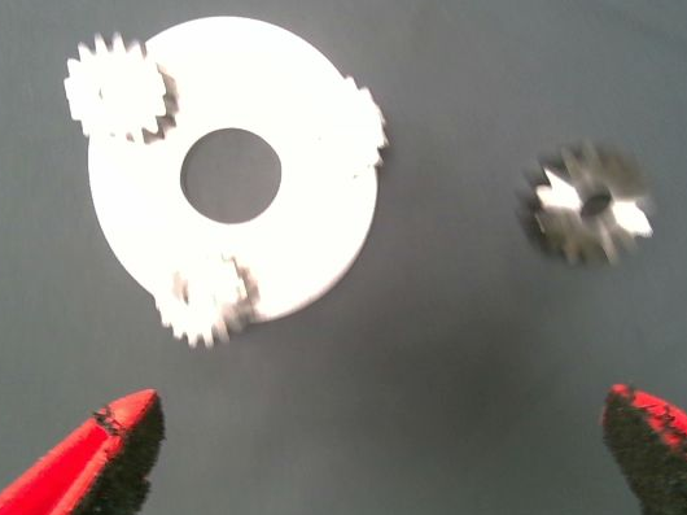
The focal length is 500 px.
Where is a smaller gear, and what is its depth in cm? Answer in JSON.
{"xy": [118, 92], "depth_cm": 20.6}
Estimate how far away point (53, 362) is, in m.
0.26
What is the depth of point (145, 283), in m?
0.25
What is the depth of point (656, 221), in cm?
24.7
